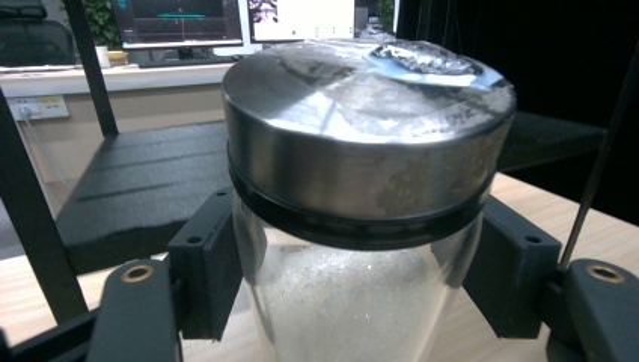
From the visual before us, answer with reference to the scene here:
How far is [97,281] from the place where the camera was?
369 mm

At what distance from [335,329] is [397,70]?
0.191 ft

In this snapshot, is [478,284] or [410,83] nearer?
[410,83]

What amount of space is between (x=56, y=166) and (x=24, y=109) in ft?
0.75

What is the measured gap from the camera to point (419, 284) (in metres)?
0.07

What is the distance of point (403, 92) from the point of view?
2.47 inches

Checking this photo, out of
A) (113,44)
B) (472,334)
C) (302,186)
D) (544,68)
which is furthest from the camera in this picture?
(113,44)

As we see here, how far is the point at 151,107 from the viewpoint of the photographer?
1284 mm

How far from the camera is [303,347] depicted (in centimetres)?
7.7

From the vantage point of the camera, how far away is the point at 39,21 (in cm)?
212.9

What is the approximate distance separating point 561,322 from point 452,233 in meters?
0.03

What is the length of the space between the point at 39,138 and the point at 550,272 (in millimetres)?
1597

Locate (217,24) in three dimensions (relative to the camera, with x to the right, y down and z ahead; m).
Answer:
(-0.574, -0.889, 1.844)

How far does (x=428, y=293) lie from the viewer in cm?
7.0

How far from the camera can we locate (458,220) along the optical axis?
0.06 metres

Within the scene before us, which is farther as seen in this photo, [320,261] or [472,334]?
[472,334]

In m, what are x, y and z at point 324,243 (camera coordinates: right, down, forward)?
(0.001, 0.012, 0.062)

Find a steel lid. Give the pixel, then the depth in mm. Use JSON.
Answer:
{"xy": [362, 97], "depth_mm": 61}
